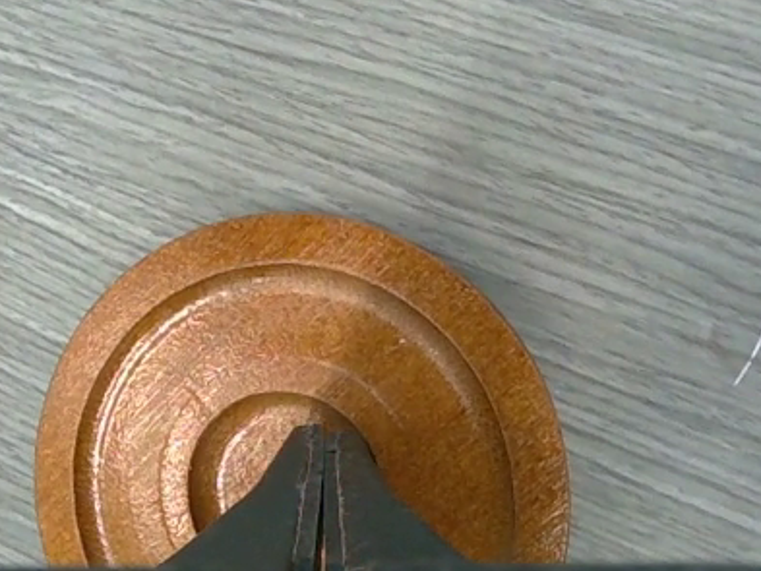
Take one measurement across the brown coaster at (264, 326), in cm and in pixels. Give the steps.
True size ≈ 9.9 cm
Edges: (50, 391), (545, 386)
Size in the image = √((545 − 50)² + (391 − 386)²) = 495 px
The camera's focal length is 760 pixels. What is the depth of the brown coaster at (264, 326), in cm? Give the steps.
Depth = focal length × true size ÷ size in the image = 760 × 9.9 ÷ 495 = 15.2 cm
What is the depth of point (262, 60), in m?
0.16
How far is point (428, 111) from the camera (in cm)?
15.0
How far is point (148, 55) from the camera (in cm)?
16.4
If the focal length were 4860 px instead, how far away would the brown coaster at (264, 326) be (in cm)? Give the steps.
Depth = focal length × true size ÷ size in the image = 4860 × 9.9 ÷ 495 = 97.2 cm
